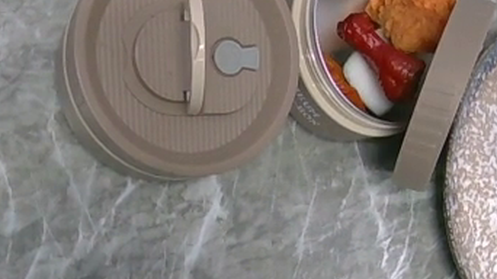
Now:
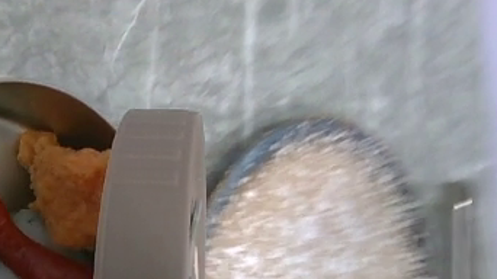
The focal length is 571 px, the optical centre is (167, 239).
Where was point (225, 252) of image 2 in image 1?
[488, 107]
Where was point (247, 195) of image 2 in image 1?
out of view
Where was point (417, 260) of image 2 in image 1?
out of view
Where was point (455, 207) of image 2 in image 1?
out of view
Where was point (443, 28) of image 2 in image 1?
out of view
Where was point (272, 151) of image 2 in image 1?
out of view
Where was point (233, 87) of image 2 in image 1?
out of view
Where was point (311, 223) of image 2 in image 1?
out of view
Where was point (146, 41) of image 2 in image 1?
out of view
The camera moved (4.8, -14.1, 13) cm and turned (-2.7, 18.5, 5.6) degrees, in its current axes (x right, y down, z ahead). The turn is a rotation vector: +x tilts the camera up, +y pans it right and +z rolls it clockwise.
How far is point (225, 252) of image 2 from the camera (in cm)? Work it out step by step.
In image 1: (488, 107)
Lens distortion: small
With the camera's turn undone = (488, 107) rotated by (2.7, -18.5, -5.6) degrees = (265, 75)
Parallax in y = 75 - 252 = -177 px
Pixels from centre = 75 - 239 = -164 px
Depth = (focal length · move down - pixels from centre · move ahead) / parallax = (571 · (-14.1) - (-164) · 13) / (-177) = (-8051.1 - (-2132)) / (-177) = -5919.1 / (-177) = 33.4 cm
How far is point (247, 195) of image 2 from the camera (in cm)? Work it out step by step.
In image 1: out of view, so can't triangulate
Depth ≈ 34.1 cm
